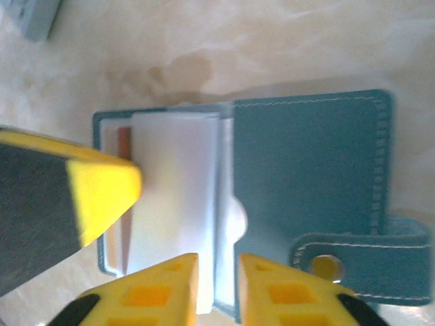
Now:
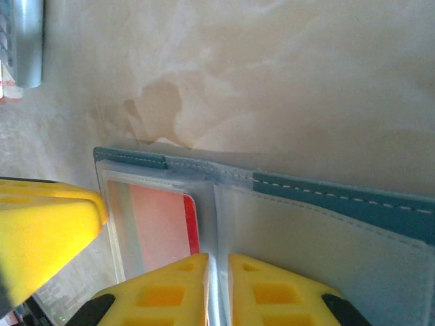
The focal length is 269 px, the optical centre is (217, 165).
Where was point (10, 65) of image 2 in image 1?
[20, 18]
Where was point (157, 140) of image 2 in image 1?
[179, 104]
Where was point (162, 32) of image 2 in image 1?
[204, 16]
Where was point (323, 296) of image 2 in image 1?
on the gripper
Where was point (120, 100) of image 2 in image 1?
[146, 66]
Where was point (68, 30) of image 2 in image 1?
out of view
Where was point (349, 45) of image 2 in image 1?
[349, 48]
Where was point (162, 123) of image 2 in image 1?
[187, 90]
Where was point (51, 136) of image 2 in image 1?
[45, 96]
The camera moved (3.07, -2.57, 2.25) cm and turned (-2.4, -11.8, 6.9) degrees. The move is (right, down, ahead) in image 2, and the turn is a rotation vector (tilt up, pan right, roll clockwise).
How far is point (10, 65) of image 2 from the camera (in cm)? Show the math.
In image 1: (20, 18)
Lens distortion: small
With the camera's turn undone = (20, 18) rotated by (2.4, 11.8, -6.9) degrees = (77, 41)
Parallax in x = 77 - 10 = 67 px
Pixels from centre = 77 - 217 = -140 px
Depth = (focal length × move right - pixels from centre × move ahead) / parallax = (269 × 3.07 - (-140) × 2.25) / 67 = (825.83 - (-315)) / 67 = 1140.83 / 67 = 17.0 cm
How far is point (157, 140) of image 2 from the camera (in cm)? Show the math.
In image 1: (179, 104)
Lens distortion: small
With the camera's turn undone = (179, 104) rotated by (2.4, 11.8, -6.9) degrees = (227, 94)
Parallax in x = 227 - 157 = 70 px
Pixels from centre = 227 - 217 = 10 px
Depth = (focal length × move right - pixels from centre × move ahead) / parallax = (269 × 3.07 - 10 × 2.25) / 70 = (825.83 - 22.5) / 70 = 803.33 / 70 = 11.5 cm
